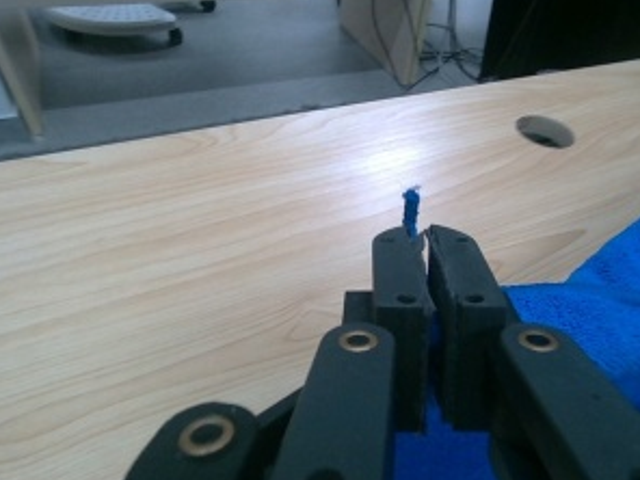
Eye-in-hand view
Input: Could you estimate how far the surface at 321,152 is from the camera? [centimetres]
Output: Roughly 33.2 centimetres
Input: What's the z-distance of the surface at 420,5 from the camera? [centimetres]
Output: Roughly 146.7 centimetres
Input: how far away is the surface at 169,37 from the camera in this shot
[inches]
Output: Roughly 68.0 inches
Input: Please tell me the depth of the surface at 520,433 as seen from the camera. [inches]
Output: Roughly 2.6 inches
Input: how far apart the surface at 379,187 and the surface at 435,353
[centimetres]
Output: Roughly 23.0 centimetres
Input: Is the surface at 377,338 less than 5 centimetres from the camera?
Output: No
